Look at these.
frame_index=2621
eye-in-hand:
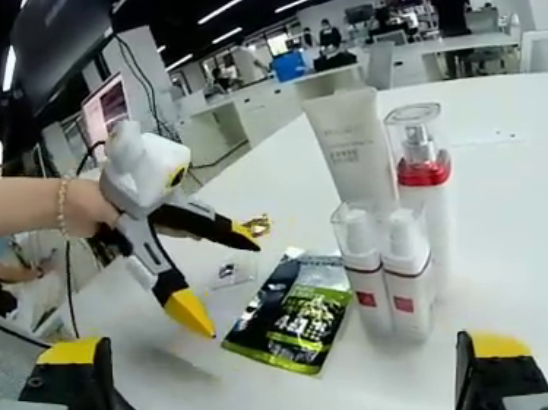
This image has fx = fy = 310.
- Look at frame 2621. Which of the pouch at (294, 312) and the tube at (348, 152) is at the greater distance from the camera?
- The pouch.
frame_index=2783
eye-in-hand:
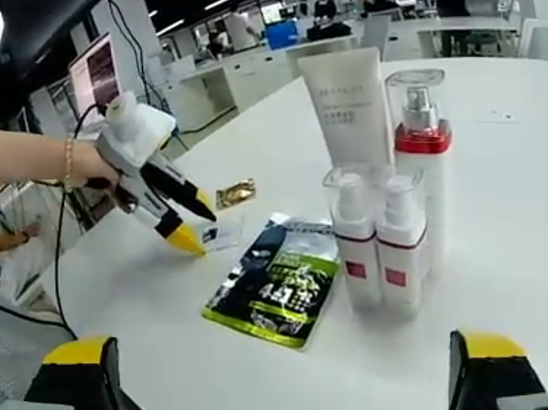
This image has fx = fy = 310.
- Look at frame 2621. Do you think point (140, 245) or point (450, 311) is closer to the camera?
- Point (450, 311).
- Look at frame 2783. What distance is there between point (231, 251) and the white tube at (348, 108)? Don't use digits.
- Twenty-two centimetres.
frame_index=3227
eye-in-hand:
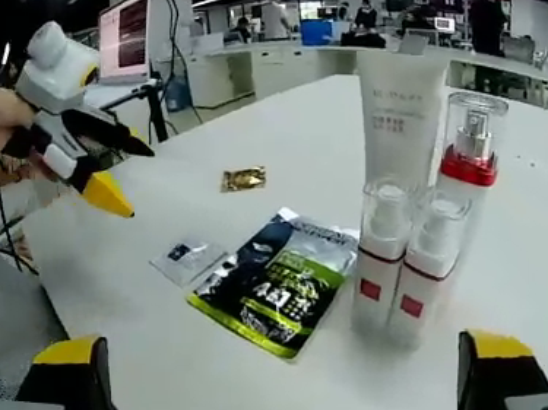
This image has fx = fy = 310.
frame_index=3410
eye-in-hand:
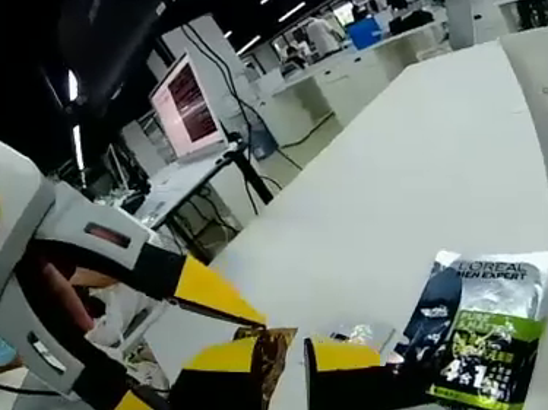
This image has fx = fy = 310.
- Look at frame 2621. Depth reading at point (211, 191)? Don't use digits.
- Seventy-five centimetres.
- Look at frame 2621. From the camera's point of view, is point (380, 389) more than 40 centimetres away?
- Nope.
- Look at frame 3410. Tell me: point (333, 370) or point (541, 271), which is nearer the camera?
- Point (333, 370).
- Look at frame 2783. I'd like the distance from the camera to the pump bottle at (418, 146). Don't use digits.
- Eighteen centimetres.
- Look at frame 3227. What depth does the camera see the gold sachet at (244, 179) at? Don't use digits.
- Forty-five centimetres.
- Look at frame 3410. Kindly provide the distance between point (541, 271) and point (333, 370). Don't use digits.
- Twenty-two centimetres.
